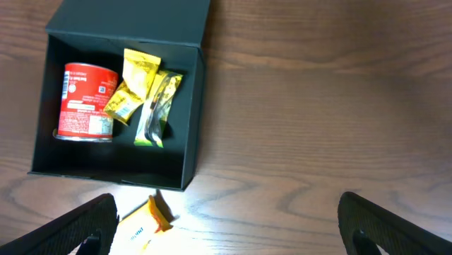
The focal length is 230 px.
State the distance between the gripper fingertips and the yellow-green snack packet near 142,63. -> ~28.2 centimeters
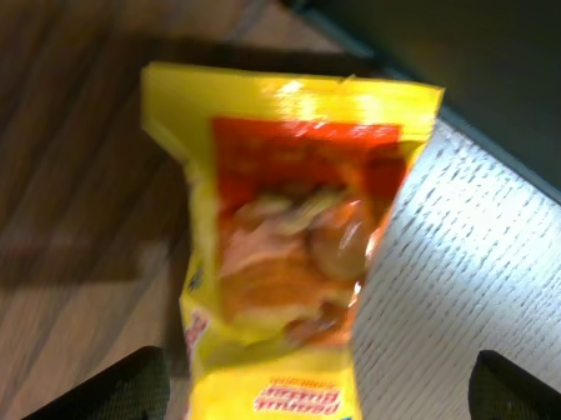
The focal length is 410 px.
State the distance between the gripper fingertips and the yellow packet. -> ~5.2 centimeters
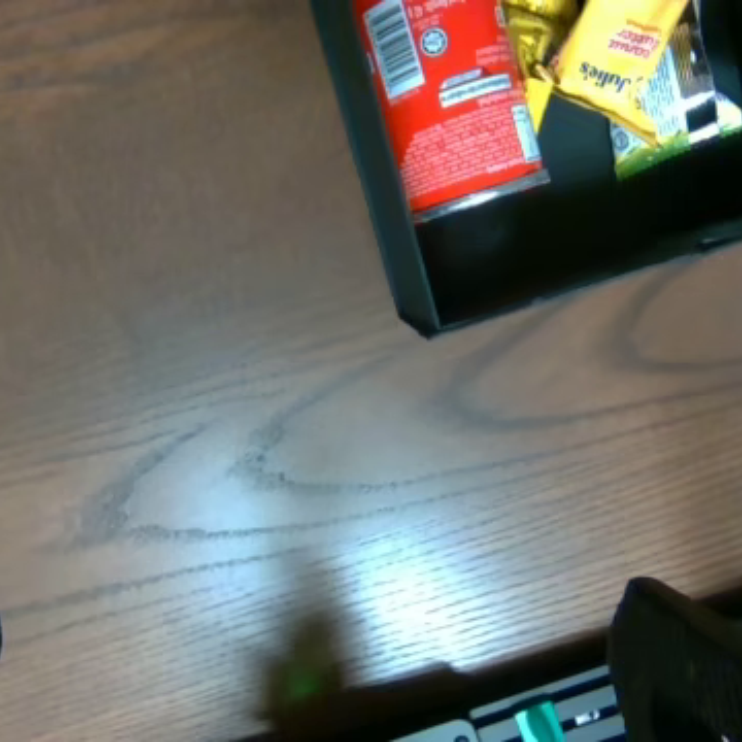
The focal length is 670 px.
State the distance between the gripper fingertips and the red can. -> ~23.9 centimeters
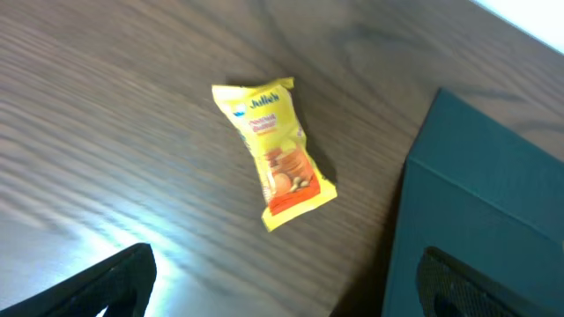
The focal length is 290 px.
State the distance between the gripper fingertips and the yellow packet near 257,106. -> ~14.2 centimeters
